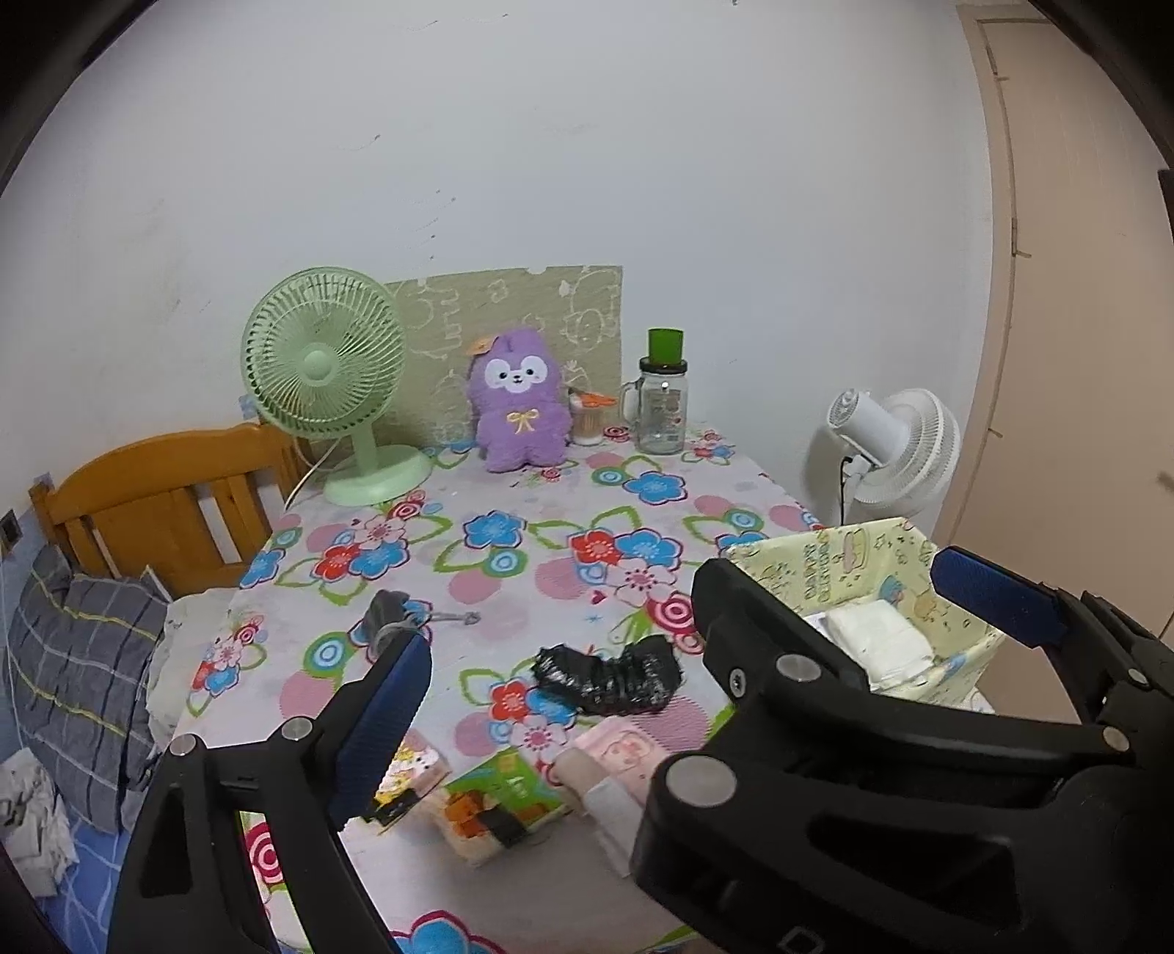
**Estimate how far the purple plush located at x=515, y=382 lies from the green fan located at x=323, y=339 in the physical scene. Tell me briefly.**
Roughly 28.4 cm in a straight line.

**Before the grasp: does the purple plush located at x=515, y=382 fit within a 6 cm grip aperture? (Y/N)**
N.

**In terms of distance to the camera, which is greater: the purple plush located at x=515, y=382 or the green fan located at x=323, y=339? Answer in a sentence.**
The purple plush is deeper.

